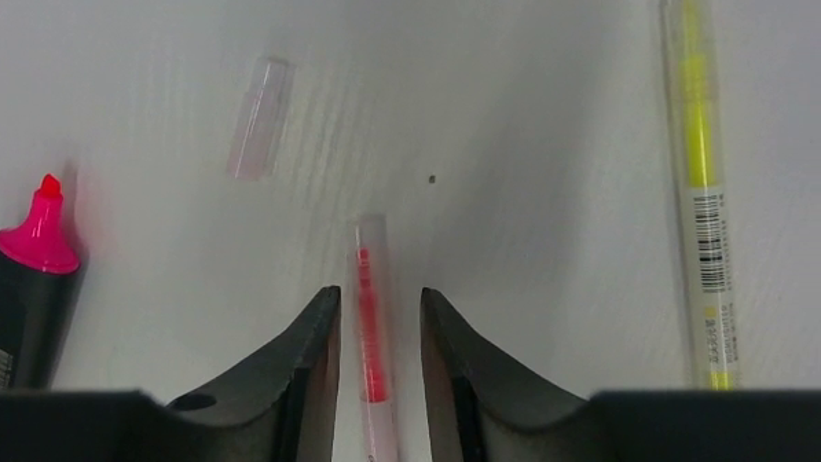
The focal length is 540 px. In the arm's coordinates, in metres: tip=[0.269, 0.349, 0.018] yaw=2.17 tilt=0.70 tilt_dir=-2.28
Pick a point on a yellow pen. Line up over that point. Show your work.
Yellow pen: pixel (691, 77)
Where the gripper would land: (385, 293)
Error right in the image ≈ 0.076 m
Error up in the image ≈ 0.058 m
Image right, in the arm's axes = (cos(yaw), sin(yaw)) = (cos(2.17), sin(2.17)) = (-0.564, 0.826)
Image up, in the arm's axes = (-sin(yaw), cos(yaw)) = (-0.826, -0.564)
Move = error right · image right + error up · image up = 0.076 · (-0.564, 0.826) + 0.058 · (-0.826, -0.564) = (-0.091, 0.030) m
New position = tip + move = (0.269, 0.349) + (-0.091, 0.030) = (0.178, 0.379) m
Length of the move = √((-0.091)² + 0.030²) = 0.096 m
Lined up to begin with (within 0.02 m)? 0.096 ≥ 0.02, so no
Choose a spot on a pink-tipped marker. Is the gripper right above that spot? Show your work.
Pink-tipped marker: pixel (33, 267)
Where the gripper would land: (385, 293)
Error right in the image ≈ -0.106 m
Error up in the image ≈ 0.007 m
Image right, in the arm's axes = (cos(yaw), sin(yaw)) = (cos(2.17), sin(2.17)) = (-0.564, 0.826)
Image up, in the arm's axes = (-sin(yaw), cos(yaw)) = (-0.826, -0.564)
Move = error right · image right + error up · image up = -0.106 · (-0.564, 0.826) + 0.007 · (-0.826, -0.564) = (0.054, -0.092) m
New position = tip + move = (0.269, 0.349) + (0.054, -0.092) = (0.323, 0.257) m
Length of the move = √(0.054² + (-0.092)²) = 0.107 m
Lined up (within 0.02 m)? 0.107 ≥ 0.02, so no
